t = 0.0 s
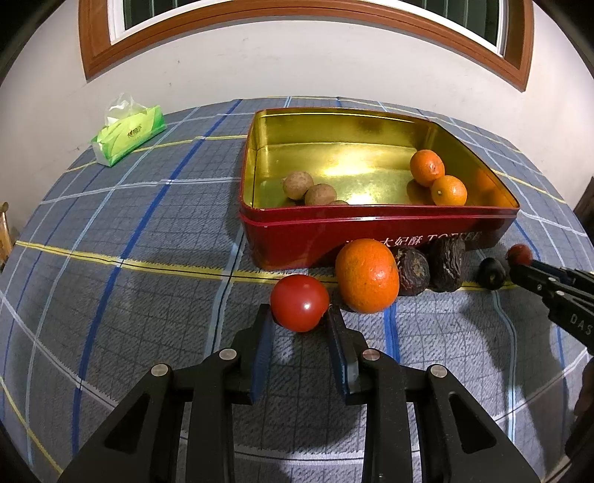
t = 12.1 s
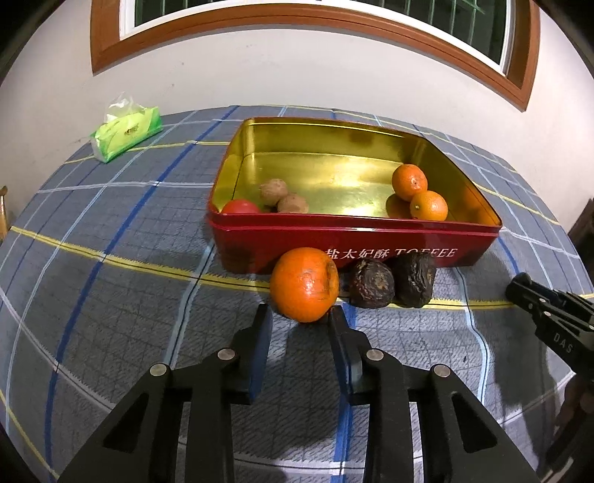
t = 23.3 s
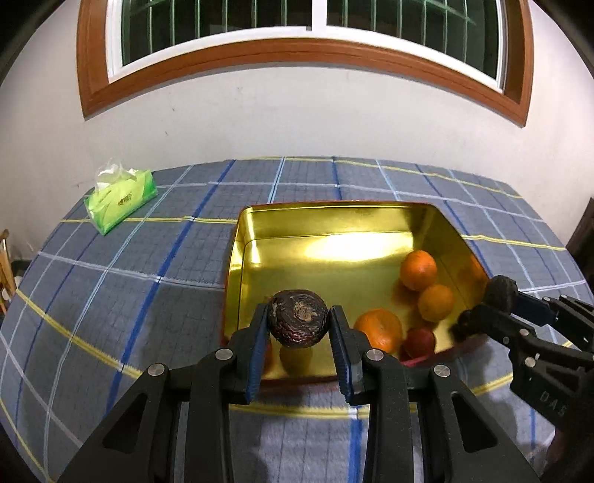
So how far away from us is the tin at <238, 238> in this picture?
212 mm or so.
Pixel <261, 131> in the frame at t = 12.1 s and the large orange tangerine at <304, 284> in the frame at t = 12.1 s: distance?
I'd say 204 mm.
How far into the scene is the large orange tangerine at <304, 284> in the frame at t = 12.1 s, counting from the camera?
Somewhere near 115 mm.
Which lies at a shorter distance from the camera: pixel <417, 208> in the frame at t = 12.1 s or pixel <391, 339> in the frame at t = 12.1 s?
Pixel <391, 339> in the frame at t = 12.1 s is the nearer one.
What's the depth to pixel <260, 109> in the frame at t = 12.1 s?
Its depth is about 410 mm.
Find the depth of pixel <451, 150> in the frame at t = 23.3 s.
It's 546 mm away.
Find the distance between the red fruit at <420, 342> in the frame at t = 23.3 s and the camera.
I'd say 151 mm.
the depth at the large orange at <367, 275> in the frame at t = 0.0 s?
107 mm, roughly.
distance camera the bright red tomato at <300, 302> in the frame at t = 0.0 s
Depth: 109 mm.
